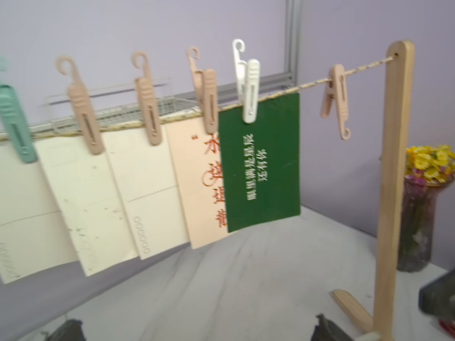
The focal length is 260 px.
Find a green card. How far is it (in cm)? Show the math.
Location: (260, 147)
Opposite edges: (258, 103), (268, 221)
Apparent span = sqrt((268 - 258)**2 + (221 - 103)**2) = 118 px
True span ~ 13.1 cm
Depth = focal length * true span / apparent span = 260 * 13.1 / 118 = 28.9 cm
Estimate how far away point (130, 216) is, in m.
0.263
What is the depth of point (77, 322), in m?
0.090
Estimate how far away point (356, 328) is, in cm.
49.4
